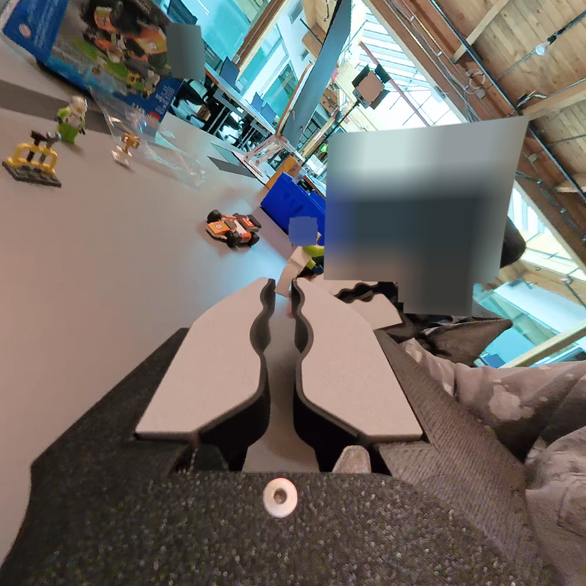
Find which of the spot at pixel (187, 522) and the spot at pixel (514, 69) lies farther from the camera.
The spot at pixel (514, 69), I'd say.
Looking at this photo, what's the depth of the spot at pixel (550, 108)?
Its depth is about 344.2 cm.
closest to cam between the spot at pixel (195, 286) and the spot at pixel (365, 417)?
The spot at pixel (365, 417) is the nearer one.
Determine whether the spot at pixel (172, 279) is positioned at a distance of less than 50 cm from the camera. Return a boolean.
True
